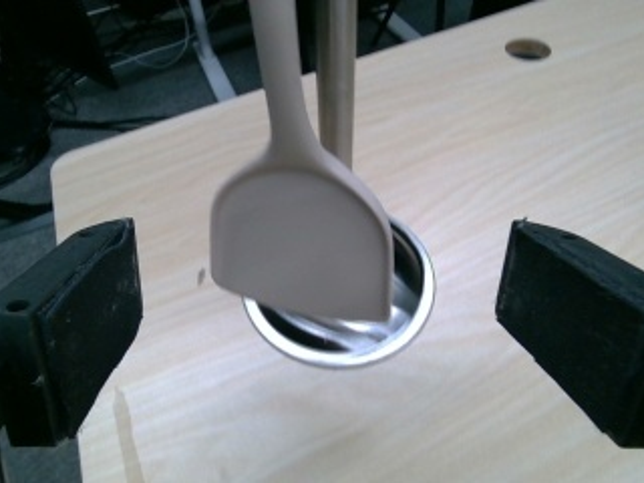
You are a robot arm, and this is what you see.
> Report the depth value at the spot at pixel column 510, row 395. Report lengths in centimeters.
28.9 centimeters
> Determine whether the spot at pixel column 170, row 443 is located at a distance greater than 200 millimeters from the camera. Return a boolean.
true
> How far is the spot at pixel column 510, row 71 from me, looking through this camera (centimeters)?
49.8 centimeters
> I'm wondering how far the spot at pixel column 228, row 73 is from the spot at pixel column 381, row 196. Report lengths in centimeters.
138.3 centimeters
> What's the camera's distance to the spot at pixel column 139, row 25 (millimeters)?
1764 millimeters
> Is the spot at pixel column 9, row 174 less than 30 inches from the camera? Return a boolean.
false
